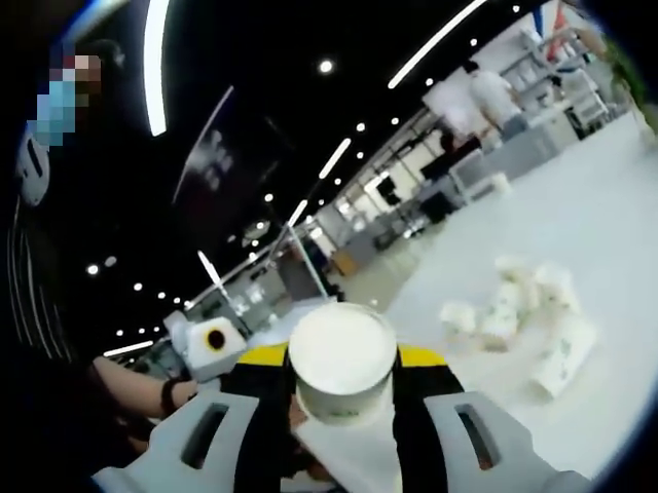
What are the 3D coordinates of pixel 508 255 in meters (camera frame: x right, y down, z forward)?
(0.402, 0.013, 0.412)

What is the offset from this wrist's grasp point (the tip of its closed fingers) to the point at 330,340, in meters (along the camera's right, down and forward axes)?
(-0.016, -0.012, -0.029)

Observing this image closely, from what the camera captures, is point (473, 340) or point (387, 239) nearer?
point (473, 340)

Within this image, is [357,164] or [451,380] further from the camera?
[357,164]

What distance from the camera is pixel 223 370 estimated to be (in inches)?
7.42

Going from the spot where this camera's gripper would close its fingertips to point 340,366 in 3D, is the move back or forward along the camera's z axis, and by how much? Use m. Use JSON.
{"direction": "back", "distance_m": 0.038}

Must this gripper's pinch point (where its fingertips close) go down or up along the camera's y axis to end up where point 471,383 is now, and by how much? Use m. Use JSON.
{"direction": "down", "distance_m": 0.136}

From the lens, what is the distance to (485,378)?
21.5 centimetres

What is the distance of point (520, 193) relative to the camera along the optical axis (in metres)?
0.60

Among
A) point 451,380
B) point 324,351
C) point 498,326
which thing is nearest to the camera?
point 451,380

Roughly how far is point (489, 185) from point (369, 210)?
12.449ft

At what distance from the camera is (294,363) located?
8.7cm

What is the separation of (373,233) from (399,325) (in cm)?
490.8

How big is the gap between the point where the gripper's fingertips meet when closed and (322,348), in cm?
4.0

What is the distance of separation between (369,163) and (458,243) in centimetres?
510.5

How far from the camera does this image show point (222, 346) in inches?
7.83

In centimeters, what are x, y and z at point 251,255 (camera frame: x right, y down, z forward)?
(-231.8, 13.7, 533.9)

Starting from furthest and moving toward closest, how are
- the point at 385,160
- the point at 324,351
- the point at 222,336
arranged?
the point at 385,160
the point at 222,336
the point at 324,351

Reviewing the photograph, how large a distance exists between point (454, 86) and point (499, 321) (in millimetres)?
5117

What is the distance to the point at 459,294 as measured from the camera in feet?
1.50

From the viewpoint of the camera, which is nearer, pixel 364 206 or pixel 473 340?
pixel 473 340

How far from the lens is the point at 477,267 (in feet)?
1.59

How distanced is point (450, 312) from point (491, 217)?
0.58 metres

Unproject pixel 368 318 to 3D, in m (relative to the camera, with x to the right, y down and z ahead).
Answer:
(0.014, 0.035, 0.106)

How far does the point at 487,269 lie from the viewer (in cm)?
44.1

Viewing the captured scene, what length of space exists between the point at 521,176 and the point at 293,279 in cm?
111.3

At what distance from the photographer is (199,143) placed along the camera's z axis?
57.9 cm
